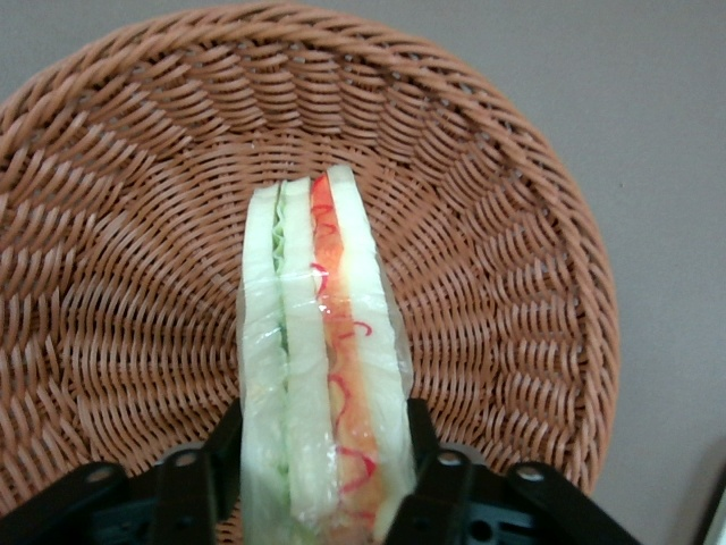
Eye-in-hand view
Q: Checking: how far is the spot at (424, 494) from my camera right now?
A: Roughly 9.6 cm
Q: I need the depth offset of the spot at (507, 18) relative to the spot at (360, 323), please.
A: Roughly 9.7 cm
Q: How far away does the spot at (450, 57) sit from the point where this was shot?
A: Roughly 17.5 cm
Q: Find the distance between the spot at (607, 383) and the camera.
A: Roughly 18.9 cm
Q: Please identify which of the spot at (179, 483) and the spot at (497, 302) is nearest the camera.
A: The spot at (179, 483)
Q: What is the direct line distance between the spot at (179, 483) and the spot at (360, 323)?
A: Roughly 6.5 cm
